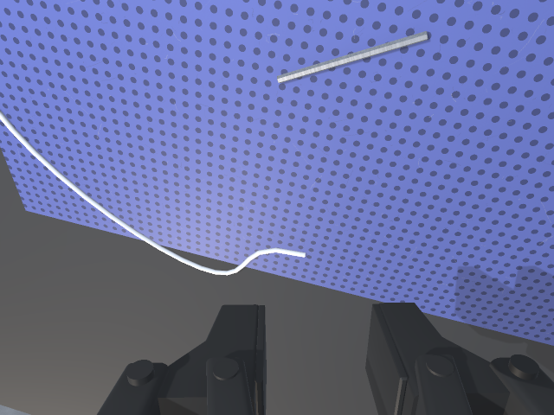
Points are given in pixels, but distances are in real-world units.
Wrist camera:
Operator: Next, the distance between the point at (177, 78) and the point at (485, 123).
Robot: ~189 millimetres
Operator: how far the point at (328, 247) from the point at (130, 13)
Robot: About 215 millimetres apart.
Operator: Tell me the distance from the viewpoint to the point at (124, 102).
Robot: 270 millimetres from the camera.
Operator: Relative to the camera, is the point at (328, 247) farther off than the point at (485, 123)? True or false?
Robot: True
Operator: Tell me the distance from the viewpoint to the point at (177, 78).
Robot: Roughly 250 millimetres.
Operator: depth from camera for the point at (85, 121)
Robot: 287 millimetres or so.
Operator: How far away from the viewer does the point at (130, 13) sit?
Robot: It's roughly 229 millimetres from the lens.
